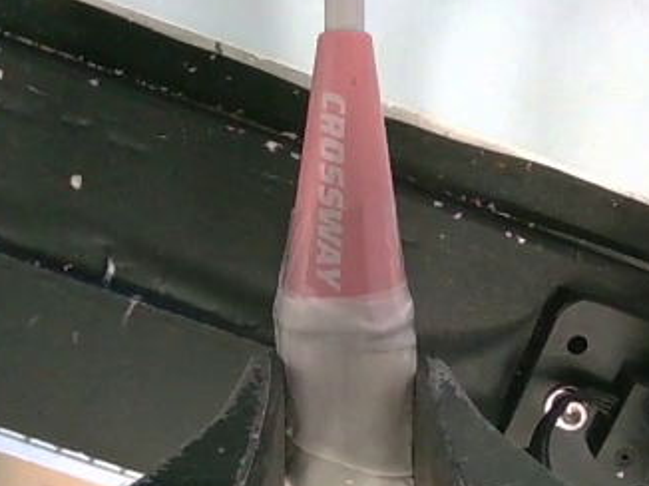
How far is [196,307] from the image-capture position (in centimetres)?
24.8

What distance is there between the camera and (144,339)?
0.250 meters

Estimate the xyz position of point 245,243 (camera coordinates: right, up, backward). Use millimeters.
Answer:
(-24, -1, -243)

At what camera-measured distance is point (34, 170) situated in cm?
24.3

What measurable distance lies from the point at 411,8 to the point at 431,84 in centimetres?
2.2

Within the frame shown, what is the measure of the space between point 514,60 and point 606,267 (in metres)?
0.070

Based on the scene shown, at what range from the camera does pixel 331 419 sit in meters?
0.139

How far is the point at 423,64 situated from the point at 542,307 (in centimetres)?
8.3

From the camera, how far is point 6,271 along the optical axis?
0.814 feet

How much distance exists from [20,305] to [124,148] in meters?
0.061

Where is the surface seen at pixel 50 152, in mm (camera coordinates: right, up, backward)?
(-83, 27, -242)

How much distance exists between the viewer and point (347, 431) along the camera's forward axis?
139mm

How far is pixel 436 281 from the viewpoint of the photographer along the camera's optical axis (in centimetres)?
24.2

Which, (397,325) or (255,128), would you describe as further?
(255,128)

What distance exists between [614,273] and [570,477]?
0.068m

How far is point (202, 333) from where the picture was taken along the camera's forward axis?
0.249 metres

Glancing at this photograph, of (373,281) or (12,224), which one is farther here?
(12,224)

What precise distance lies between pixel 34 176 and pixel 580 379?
18.2cm

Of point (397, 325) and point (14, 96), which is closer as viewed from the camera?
point (397, 325)

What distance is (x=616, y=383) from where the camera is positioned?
24.3 centimetres

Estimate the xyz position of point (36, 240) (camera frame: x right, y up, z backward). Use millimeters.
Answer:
(-89, 1, -247)
